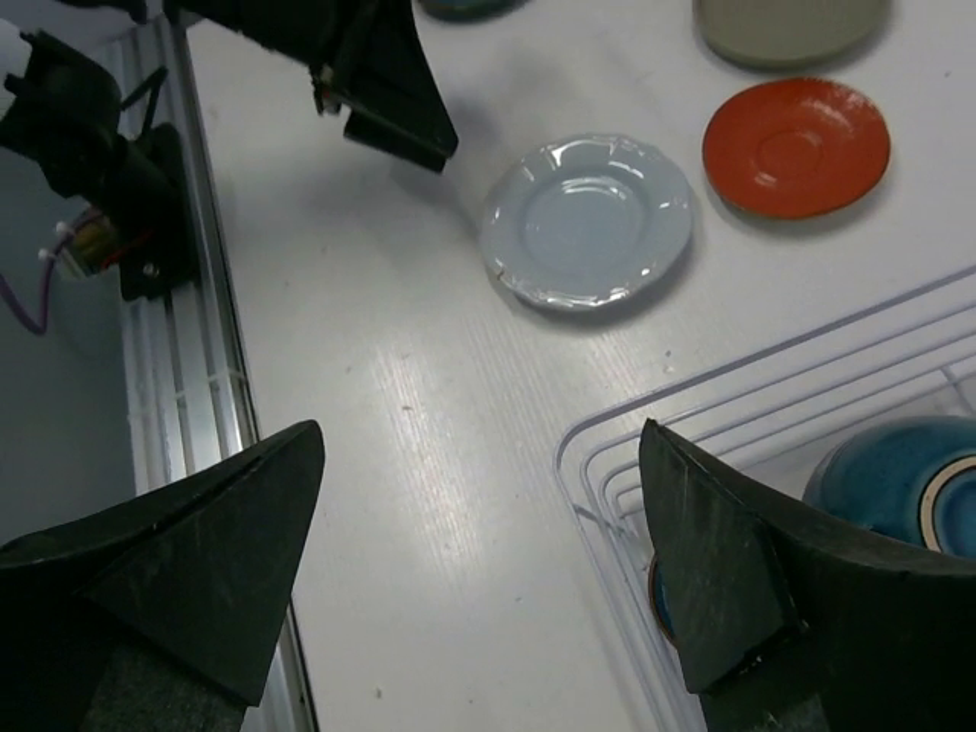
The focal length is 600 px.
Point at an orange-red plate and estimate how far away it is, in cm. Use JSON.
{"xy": [795, 148], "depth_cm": 41.3}
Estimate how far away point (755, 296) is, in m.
0.387
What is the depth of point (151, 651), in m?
0.078
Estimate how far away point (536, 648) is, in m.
0.337
